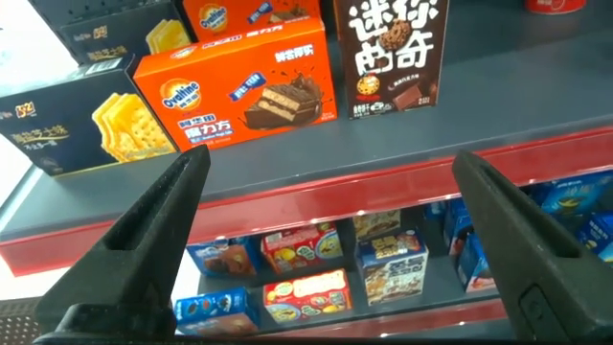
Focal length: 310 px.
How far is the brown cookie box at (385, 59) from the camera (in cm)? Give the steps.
True span ≈ 9.3 cm
Edge pixels: (343, 59), (442, 59)
Span in the image = 442 - 343 = 99 px
Distance = focal length * true span / span in the image = 310 * 9.3 / 99 = 29.1 cm
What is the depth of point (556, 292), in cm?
7.2
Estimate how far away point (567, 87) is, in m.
0.306
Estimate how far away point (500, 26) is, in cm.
40.7
